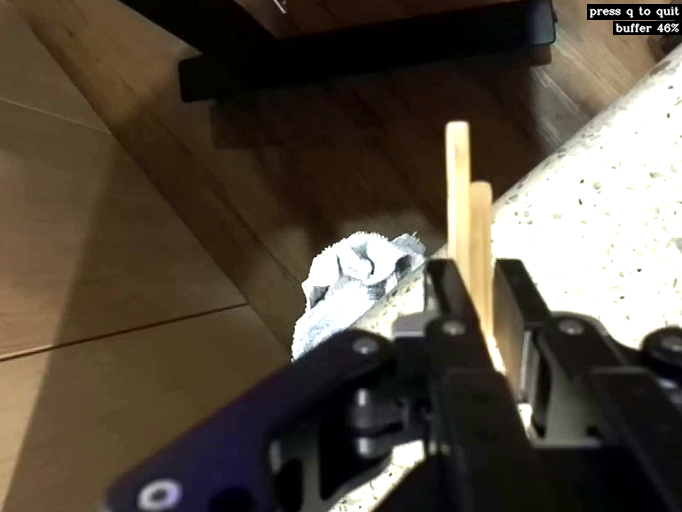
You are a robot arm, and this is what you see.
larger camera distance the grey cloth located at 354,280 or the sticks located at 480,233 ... The grey cloth.
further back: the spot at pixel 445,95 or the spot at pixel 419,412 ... The spot at pixel 445,95.
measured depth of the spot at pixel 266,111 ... 1213 millimetres.
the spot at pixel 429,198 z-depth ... 1151 millimetres.
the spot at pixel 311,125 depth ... 1194 millimetres.
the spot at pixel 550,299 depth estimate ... 281 millimetres.
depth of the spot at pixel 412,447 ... 297 millimetres.
